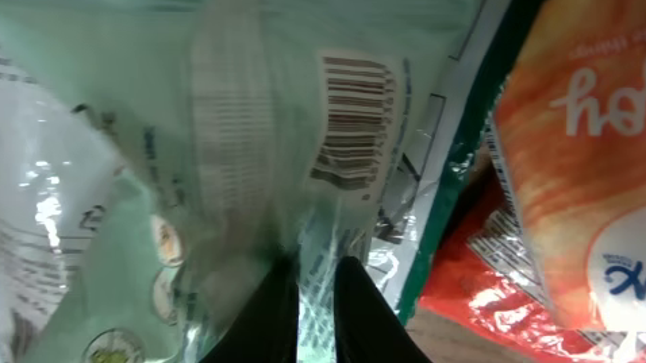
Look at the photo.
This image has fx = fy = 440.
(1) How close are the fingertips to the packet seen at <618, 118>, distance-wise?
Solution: It measures 67 mm.
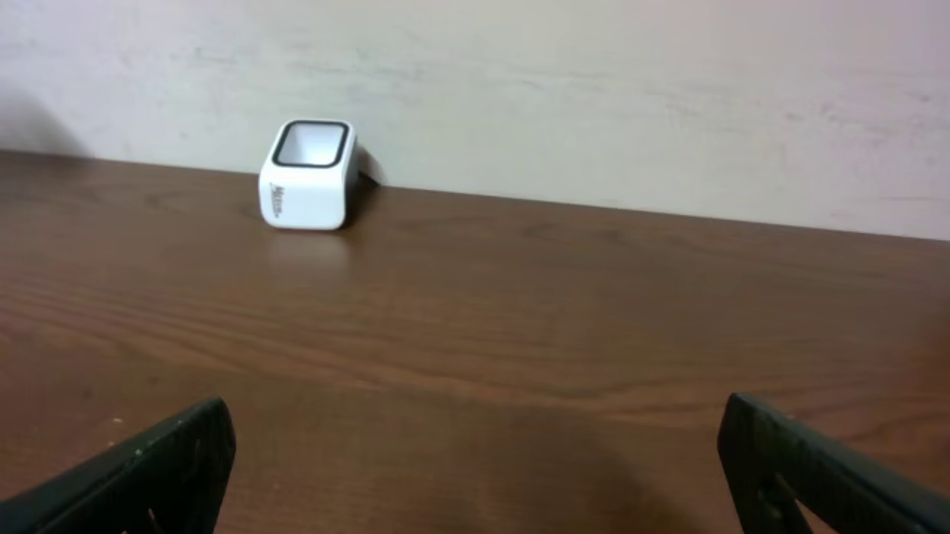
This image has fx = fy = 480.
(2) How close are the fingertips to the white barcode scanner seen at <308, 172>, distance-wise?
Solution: It measures 439 mm.
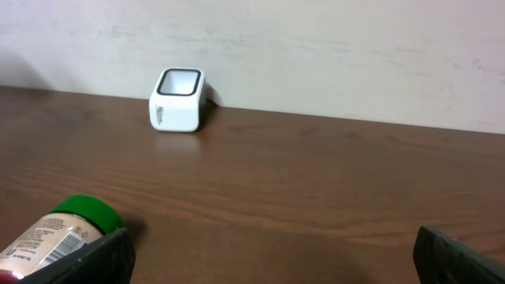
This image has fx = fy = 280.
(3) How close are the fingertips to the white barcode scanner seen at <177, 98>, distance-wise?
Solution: It measures 439 mm.
